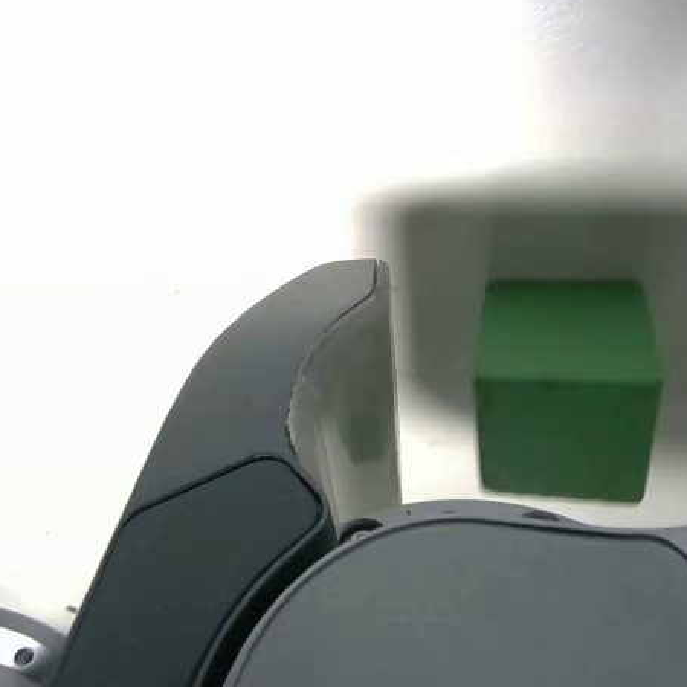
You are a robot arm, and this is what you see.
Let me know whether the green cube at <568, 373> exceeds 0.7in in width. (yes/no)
Yes.
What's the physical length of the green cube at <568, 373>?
2.1in.
